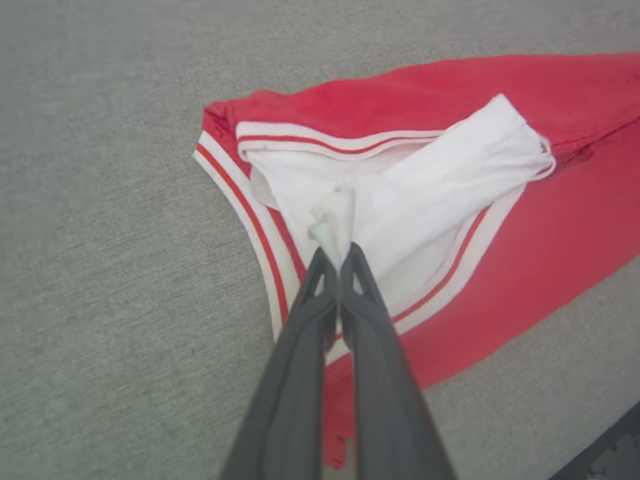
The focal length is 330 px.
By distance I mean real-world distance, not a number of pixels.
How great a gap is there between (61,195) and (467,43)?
0.916ft

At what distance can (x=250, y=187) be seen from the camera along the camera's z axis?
0.582 ft

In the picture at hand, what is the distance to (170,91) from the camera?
0.660ft

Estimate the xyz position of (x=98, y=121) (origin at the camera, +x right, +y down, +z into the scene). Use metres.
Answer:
(-0.127, -0.068, 0.193)

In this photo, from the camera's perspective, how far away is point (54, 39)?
8.52 inches

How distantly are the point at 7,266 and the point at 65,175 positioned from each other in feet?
0.172

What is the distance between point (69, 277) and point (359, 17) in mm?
244

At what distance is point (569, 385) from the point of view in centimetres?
17.2

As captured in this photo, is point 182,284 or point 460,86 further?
point 460,86

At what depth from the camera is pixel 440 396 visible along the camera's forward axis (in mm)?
163

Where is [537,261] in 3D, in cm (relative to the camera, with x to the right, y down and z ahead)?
(12.6, 1.3, 17.7)

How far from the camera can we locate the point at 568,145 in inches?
7.34

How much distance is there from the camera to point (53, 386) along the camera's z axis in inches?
5.96

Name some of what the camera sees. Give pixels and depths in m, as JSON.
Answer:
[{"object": "white sleeve", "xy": [446, 173], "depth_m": 0.150}]

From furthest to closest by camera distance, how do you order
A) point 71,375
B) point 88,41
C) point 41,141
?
point 88,41, point 41,141, point 71,375

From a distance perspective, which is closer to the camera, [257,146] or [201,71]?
[257,146]

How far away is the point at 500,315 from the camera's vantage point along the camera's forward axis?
0.562 ft

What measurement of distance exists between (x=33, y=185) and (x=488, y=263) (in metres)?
0.249
